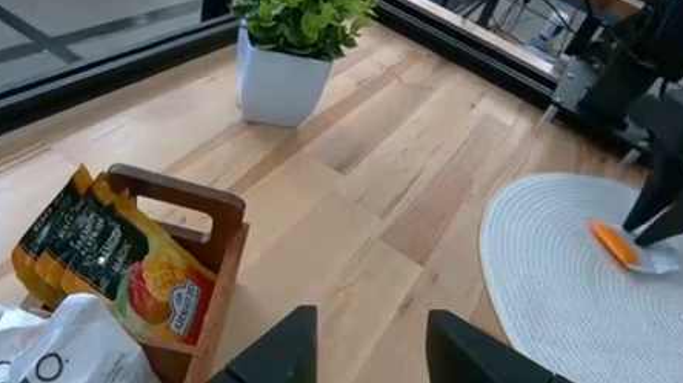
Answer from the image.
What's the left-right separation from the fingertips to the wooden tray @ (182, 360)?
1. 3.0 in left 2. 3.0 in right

1.

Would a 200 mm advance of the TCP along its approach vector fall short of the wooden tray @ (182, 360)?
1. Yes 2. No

2.

